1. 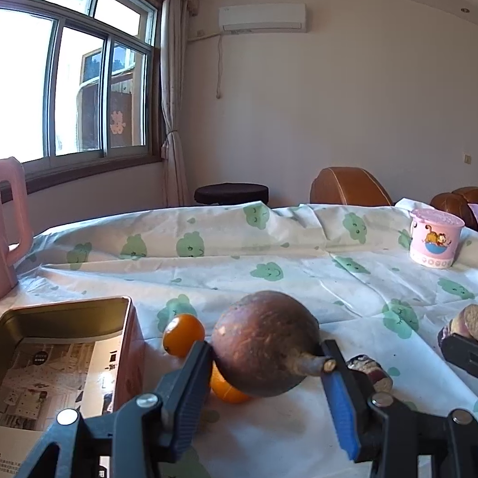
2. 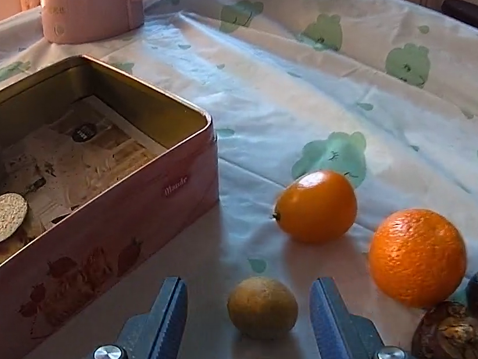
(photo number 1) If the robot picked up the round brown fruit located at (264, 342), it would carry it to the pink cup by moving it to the right in the frame.
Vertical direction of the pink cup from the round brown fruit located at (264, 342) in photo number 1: up
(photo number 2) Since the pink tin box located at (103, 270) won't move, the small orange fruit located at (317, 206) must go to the left in the image to meet it.
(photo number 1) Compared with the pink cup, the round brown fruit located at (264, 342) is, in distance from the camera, closer.
